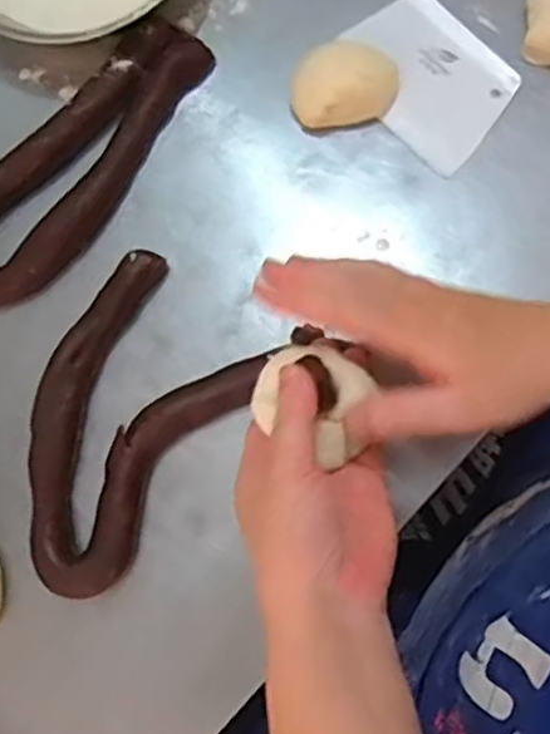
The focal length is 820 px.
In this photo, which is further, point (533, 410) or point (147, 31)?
point (147, 31)

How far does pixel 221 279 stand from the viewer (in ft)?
1.835

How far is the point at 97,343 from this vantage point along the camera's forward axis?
538 mm

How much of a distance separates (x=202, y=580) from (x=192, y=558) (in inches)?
0.58

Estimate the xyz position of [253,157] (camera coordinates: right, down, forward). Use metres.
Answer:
(-0.015, -0.148, 0.572)

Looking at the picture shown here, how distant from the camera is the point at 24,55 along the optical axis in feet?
1.996

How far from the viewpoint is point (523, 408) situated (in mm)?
389

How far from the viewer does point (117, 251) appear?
0.570 meters

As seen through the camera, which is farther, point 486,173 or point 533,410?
point 486,173

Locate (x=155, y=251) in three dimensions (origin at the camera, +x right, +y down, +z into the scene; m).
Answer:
(-0.082, -0.080, 0.566)

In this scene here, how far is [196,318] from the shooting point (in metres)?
0.553

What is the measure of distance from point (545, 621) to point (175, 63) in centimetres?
43.5

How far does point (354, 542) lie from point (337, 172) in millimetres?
278

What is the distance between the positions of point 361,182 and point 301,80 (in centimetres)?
7.8

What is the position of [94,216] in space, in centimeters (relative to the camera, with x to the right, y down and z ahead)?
(-12.5, -10.5, 57.6)

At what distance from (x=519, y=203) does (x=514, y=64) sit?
105mm

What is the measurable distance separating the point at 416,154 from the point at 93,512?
1.055 ft

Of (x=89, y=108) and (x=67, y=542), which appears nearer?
(x=67, y=542)

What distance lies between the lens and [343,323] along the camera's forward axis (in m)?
0.406

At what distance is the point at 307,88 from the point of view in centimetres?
54.3

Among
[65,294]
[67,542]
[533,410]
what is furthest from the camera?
[65,294]

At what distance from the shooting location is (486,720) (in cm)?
37.0

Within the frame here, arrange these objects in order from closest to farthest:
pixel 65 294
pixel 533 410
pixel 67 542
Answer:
pixel 533 410
pixel 67 542
pixel 65 294
